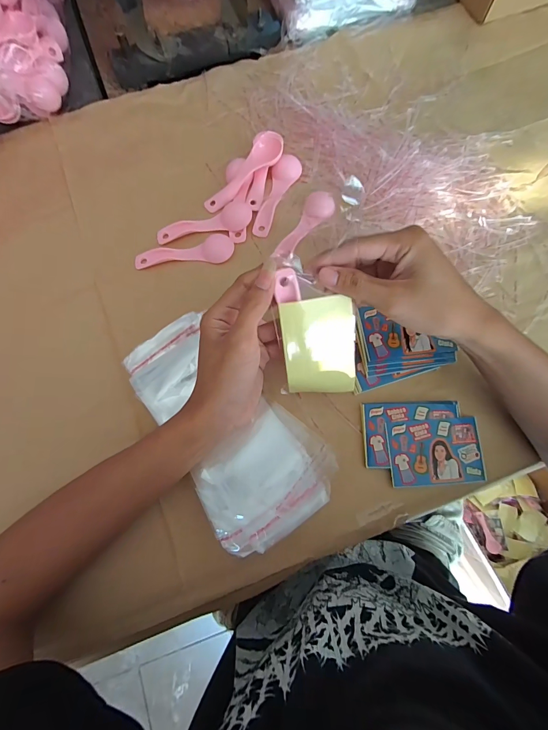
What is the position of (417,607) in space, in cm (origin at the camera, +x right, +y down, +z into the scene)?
(13.2, 22.2, 29.5)

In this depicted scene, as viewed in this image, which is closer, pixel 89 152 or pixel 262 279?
pixel 262 279

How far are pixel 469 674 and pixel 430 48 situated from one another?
0.688m

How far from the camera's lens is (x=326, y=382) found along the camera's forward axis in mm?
289

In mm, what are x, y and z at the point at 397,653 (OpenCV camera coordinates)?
(89, 208, 233)

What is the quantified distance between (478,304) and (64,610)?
427 mm

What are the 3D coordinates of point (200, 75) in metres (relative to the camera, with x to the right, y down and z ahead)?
(-0.101, -0.399, 0.443)

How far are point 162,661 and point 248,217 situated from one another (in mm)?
1268

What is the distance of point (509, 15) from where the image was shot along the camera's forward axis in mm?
466

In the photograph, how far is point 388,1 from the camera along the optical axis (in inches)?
18.11

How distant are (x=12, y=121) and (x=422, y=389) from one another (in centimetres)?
60.0

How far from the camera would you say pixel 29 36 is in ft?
1.229

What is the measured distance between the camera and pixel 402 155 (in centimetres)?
36.2

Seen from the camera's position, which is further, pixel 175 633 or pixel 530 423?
pixel 175 633

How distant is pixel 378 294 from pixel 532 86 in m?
0.451

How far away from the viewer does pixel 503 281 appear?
0.351m

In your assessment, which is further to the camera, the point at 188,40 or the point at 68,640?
the point at 188,40

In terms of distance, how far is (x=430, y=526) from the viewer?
549 millimetres

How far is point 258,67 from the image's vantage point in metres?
0.440

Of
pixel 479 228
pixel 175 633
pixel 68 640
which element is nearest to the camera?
pixel 68 640

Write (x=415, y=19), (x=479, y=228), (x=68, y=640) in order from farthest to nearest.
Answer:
(x=415, y=19)
(x=479, y=228)
(x=68, y=640)

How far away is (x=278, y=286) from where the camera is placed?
255mm

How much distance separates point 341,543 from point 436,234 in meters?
0.338
